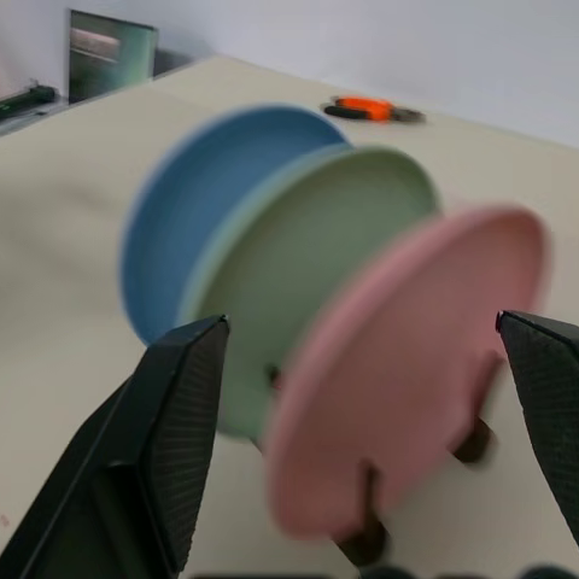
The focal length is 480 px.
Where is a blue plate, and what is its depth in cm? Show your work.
Pixel: (208, 174)
Opposite edges: (122, 290), (299, 109)
Apparent size = √((299 − 122)² + (290 − 109)²) = 253 px
True size ≈ 14.3 cm
Depth = focal length × true size ÷ apparent size = 480 × 14.3 ÷ 253 = 27.1 cm
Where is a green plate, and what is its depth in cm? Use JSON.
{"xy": [328, 211], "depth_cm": 22.1}
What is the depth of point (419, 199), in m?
0.258
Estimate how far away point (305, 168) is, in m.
0.202
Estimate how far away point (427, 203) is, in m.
0.264
